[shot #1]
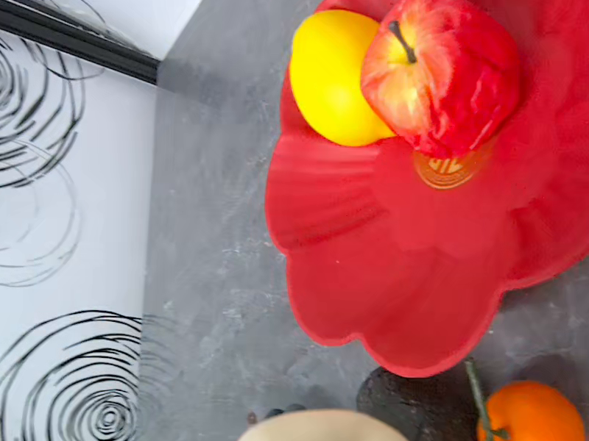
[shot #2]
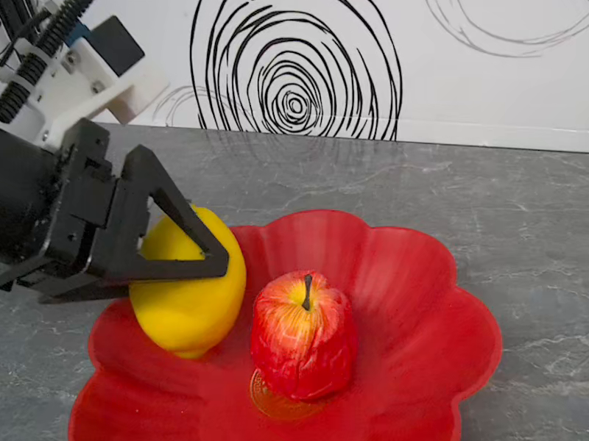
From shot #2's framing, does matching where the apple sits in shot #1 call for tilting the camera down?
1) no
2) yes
2
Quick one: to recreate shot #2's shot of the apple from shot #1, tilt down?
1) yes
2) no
2
